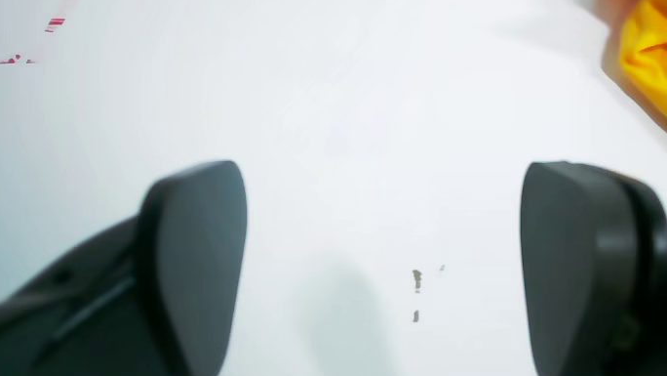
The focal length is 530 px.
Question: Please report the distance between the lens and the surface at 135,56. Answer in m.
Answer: 0.336 metres

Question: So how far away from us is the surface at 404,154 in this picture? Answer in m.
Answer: 0.256 metres

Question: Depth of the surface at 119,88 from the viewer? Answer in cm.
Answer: 32.0 centimetres

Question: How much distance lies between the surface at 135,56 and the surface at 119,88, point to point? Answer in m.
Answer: 0.028 metres

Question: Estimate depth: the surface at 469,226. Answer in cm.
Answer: 22.5 centimetres

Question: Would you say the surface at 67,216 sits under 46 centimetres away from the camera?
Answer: Yep

